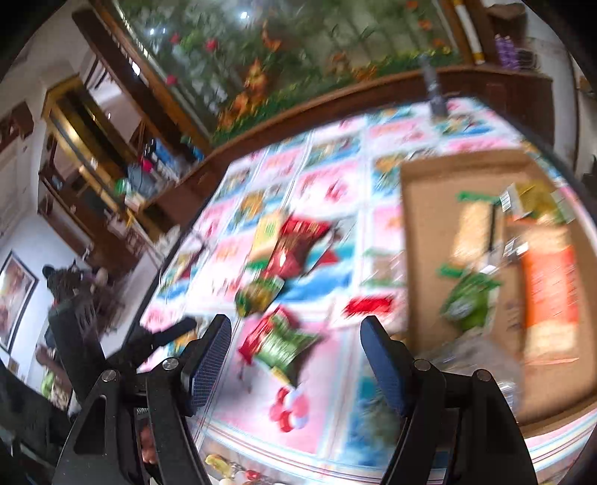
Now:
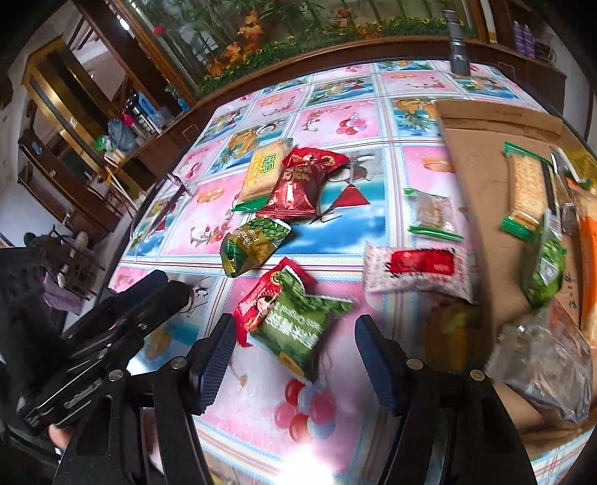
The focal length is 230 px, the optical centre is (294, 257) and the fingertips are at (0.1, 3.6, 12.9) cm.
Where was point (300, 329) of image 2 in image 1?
[283, 352]
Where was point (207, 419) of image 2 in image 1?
[221, 418]
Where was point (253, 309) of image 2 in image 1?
[256, 340]
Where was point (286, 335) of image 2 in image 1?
[274, 356]
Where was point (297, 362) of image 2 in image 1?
[284, 375]
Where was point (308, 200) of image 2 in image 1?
[296, 262]
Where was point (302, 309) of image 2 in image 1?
[286, 338]
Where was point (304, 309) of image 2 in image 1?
[287, 338]
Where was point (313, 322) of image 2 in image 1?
[292, 347]
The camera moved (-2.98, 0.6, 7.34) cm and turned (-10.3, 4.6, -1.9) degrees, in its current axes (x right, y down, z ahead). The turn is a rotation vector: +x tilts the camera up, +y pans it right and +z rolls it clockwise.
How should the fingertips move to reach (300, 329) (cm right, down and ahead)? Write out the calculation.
Match in image 1: (283, 352)
Lens distortion: small
With the camera's turn undone = (283, 352) rotated by (10.3, -4.6, 1.9) degrees = (263, 306)
Disparity in x = 263 - 300 = -37 px
Pixels from centre = 263 - 294 = -31 px
Depth = (focal length * move right - pixels from centre * move ahead) / disparity = (230 * (-2.98) - (-31) * 7.34) / (-37) = (-685.4 - (-227.54)) / (-37) = -457.86 / (-37) = 12.4 cm
Right of the camera = (x - centre x) * depth / focal length = (300 - 294) * 12.4 / 230 = 0.3 cm
Down from the camera = (y - centre y) * depth / focal length = (329 - 257) * 12.4 / 230 = 3.9 cm
Offset = (right, down, depth) - fingertips = (0.3, 3.9, 12.4) - (0.1, 3.6, 12.9) = (0.2, 0.3, -0.5) cm
Between the fingers? yes
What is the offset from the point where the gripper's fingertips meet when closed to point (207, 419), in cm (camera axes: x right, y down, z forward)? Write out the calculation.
Match in image 1: (221, 418)
Lens distortion: too large to triangulate
Estimated depth ~ 13.6 cm
Right of the camera ~ -6.8 cm
Down from the camera ~ 12.5 cm
Offset = (right, down, depth) - fingertips = (-6.8, 12.5, 13.6) - (0.1, 3.6, 12.9) = (-6.9, 8.9, 0.7) cm
Between the fingers? no
